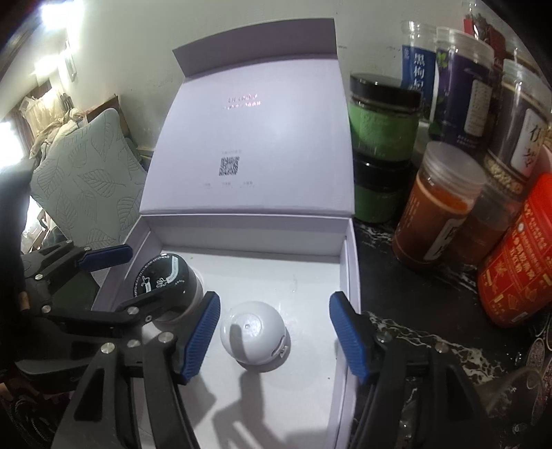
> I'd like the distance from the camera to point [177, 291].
The distance from the camera to point [177, 291] is 17 cm.
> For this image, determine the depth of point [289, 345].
Measured from the camera, point [289, 345] is 16 cm away.
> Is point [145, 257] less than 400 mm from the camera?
Yep
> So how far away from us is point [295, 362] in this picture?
From the lens, point [295, 362] is about 15 cm away.
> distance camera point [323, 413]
The camera sees point [323, 413] at a depth of 12 cm.
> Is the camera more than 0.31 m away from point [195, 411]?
Nope
